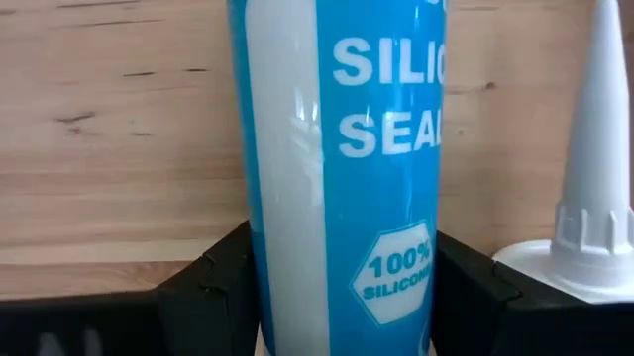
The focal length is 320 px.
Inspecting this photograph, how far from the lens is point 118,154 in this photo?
0.319 feet

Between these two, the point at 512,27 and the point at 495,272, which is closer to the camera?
the point at 495,272

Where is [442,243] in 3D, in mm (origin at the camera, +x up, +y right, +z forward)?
(-16, 32, 84)

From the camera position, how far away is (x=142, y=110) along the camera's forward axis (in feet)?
0.307

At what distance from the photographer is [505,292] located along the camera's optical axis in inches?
2.42

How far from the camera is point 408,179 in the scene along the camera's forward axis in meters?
0.057

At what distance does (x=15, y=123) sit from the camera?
0.094 m

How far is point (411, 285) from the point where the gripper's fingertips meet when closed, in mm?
48

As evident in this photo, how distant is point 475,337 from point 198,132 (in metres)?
0.090

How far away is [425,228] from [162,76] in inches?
3.22

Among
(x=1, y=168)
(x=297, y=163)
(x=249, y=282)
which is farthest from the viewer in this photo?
(x=1, y=168)

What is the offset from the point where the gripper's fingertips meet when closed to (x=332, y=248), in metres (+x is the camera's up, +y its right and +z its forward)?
(0.008, -0.008, -0.055)

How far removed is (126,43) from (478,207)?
0.116 meters

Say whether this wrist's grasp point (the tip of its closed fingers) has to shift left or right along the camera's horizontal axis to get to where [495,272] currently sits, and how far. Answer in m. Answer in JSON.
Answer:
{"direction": "right", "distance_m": 0.028}

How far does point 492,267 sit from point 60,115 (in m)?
0.124

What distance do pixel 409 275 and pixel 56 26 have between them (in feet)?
0.366

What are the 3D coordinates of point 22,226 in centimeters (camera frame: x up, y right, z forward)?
(-1.5, -9.7, 10.3)

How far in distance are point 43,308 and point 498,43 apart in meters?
0.111

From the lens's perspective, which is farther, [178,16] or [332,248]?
[178,16]

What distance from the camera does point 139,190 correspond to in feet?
0.329

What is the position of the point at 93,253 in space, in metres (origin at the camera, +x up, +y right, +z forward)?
(-0.024, -0.075, 0.106)

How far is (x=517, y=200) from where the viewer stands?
0.103 metres

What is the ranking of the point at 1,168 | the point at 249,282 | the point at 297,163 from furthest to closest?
the point at 1,168, the point at 249,282, the point at 297,163

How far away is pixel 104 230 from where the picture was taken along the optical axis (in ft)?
0.341

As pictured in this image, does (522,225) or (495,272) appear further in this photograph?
(522,225)

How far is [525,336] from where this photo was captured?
0.056 m
